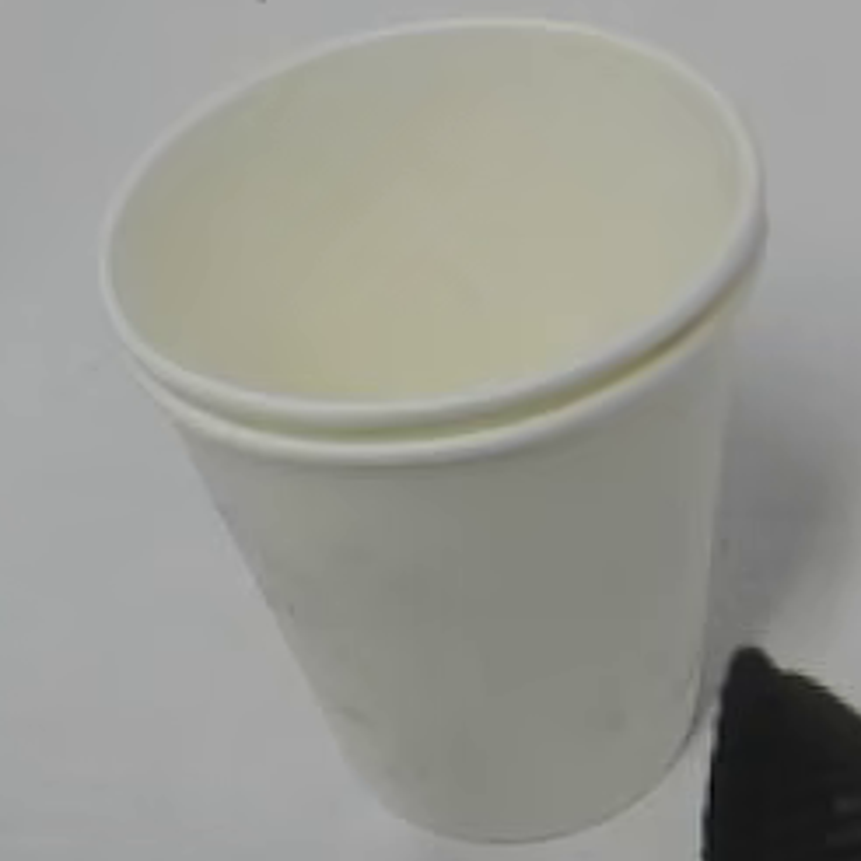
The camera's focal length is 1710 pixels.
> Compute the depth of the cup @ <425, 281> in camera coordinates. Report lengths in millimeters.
The cup @ <425, 281> sits about 219 millimeters away.
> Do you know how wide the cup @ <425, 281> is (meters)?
0.066 meters wide.
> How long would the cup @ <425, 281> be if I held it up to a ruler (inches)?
Maybe 4.0 inches.
